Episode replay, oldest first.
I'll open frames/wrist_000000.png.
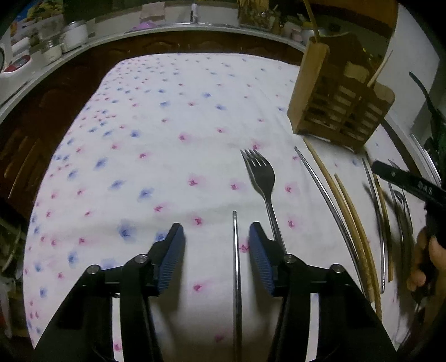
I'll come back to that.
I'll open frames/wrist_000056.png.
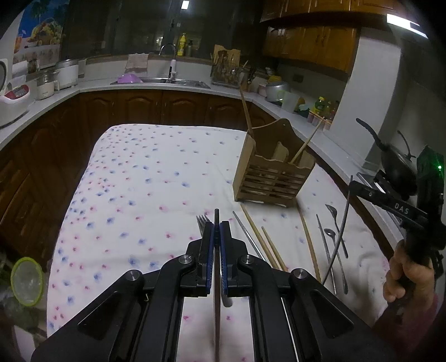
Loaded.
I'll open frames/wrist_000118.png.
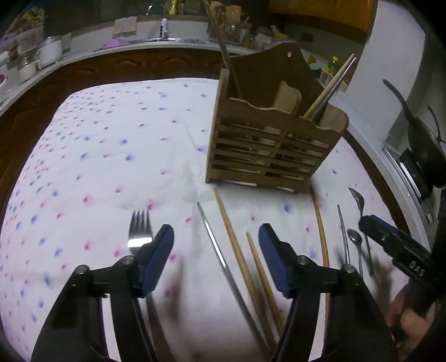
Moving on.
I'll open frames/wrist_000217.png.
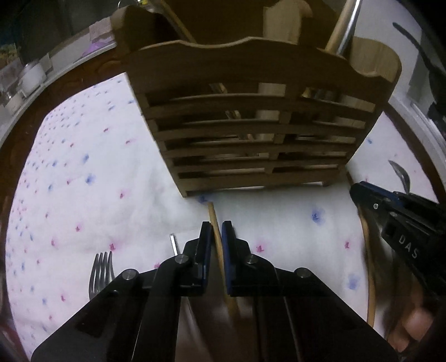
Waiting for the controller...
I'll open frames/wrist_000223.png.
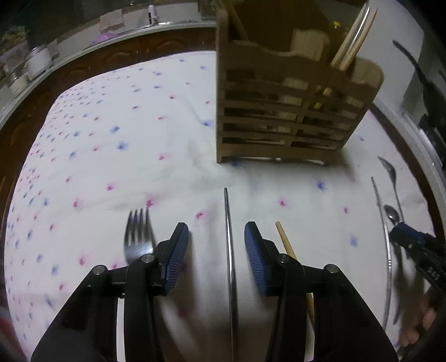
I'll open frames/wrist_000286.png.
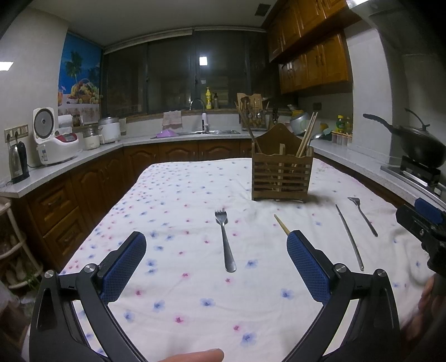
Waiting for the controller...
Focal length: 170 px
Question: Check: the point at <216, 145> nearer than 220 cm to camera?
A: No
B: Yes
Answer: B

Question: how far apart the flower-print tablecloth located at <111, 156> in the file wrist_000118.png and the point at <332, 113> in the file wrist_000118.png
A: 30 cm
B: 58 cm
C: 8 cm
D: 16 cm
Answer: A

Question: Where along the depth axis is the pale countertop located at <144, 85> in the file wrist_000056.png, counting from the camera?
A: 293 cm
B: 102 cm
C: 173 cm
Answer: B

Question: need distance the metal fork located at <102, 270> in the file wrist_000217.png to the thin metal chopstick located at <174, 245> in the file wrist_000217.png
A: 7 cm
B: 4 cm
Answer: A

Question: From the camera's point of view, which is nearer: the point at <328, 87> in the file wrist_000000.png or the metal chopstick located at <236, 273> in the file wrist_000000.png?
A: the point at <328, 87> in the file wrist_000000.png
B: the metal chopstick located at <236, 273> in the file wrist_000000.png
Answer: B

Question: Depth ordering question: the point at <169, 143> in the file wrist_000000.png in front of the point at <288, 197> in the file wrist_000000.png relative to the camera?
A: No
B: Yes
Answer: A

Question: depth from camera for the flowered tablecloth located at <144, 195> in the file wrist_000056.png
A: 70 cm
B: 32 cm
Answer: B

